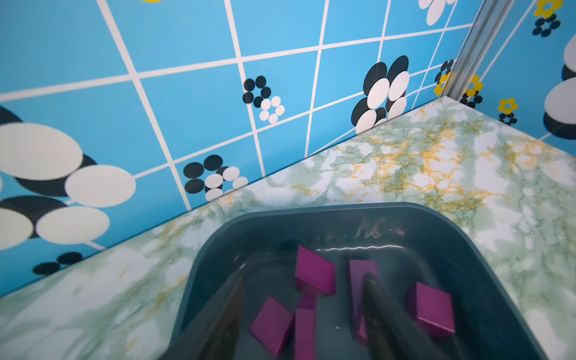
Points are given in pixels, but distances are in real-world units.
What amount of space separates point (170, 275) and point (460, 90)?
673 millimetres

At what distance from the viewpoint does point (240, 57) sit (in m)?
0.221

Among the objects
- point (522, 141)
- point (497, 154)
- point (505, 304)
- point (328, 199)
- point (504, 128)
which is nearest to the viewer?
point (505, 304)

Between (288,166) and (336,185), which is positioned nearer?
(336,185)

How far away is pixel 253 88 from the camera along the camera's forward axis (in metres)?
0.249

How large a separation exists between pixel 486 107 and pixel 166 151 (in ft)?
2.161

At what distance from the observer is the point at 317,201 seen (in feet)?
0.950

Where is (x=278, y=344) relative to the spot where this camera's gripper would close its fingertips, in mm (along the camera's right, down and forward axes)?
(-16, 83, 68)

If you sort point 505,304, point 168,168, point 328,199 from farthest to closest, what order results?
point 328,199
point 168,168
point 505,304

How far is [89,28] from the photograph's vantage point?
15.4 centimetres

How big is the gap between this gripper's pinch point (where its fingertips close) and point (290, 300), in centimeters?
13.6

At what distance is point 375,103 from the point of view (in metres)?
0.398

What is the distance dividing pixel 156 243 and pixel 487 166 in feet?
1.645

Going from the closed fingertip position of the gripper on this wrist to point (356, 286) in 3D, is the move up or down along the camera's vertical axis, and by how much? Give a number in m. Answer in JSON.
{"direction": "down", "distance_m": 0.060}

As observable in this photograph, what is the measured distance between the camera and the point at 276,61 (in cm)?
24.5

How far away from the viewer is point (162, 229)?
25.9 centimetres

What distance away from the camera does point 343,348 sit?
0.183m

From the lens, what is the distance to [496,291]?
15.8 centimetres

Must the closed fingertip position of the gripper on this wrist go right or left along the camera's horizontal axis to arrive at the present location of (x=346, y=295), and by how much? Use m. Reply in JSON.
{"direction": "right", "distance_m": 0.051}

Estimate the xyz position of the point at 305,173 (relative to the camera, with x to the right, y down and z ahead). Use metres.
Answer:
(0.013, 0.008, 0.324)

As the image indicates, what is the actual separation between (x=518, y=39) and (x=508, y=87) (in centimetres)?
8.5

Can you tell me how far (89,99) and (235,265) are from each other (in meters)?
0.197

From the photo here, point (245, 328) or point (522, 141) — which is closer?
point (245, 328)

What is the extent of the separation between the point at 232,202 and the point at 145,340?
0.504ft

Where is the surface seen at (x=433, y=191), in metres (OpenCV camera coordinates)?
(0.200, 0.033, 0.299)

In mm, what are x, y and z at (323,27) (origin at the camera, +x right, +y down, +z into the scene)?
(32, -165, 253)

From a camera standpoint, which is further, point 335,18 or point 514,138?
point 514,138
